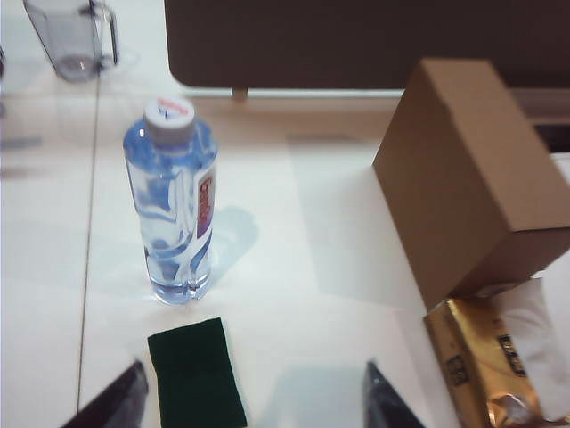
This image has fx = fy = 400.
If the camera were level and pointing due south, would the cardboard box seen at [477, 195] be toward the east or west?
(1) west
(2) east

(1)

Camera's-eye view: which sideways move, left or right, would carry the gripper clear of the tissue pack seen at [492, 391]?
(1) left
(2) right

(1)

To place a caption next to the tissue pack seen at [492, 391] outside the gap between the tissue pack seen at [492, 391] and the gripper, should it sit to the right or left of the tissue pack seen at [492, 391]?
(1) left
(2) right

(2)

